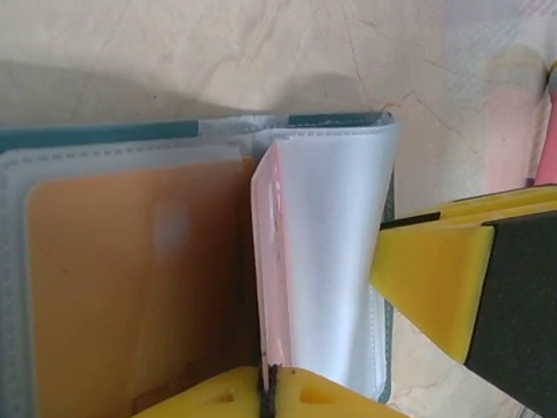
Point (64, 381) sits 3.2 in from the camera.
From the lens, point (537, 371) is about 4.9 in away.
When point (422, 23) and point (62, 304) are compared by camera distance, the farther is point (422, 23).
Of point (147, 338) and point (23, 148), the lower depth value goes to point (23, 148).
Point (62, 36) has a depth from the camera of 3.2 in.
A straight line from point (537, 371) to point (422, 23) would be 5.2 in long.
